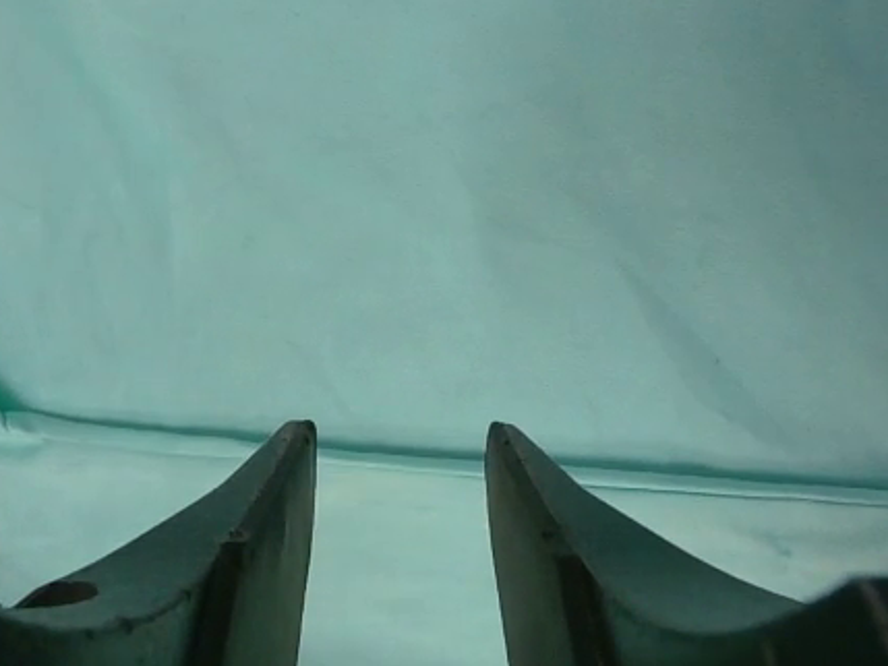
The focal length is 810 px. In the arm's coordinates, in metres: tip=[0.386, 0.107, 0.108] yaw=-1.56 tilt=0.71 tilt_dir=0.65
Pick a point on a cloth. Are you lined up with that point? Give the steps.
Cloth: pixel (162, 141)
Spot straight below the gripper: (557, 302)
Gap right in the image ~ -0.141 m
Gap up in the image ~ 0.041 m
Image right, in the arm's axes = (cos(yaw), sin(yaw)) = (cos(-1.56), sin(-1.56)) = (0.011, -1.000)
Image up, in the arm's axes = (-sin(yaw), cos(yaw)) = (1.000, 0.011)
Move = gap right * image right + gap up * image up = -0.141 * (0.011, -1.000) + 0.041 * (1.000, 0.011) = (0.039, 0.141) m
Goal = tip + move = (0.386, 0.107) + (0.039, 0.141) = (0.425, 0.248) m
Length of the move = sqrt(0.039**2 + 0.141**2) = 0.146 m
Lined up (within 0.02 m)? 0.146 >= 0.02, so no
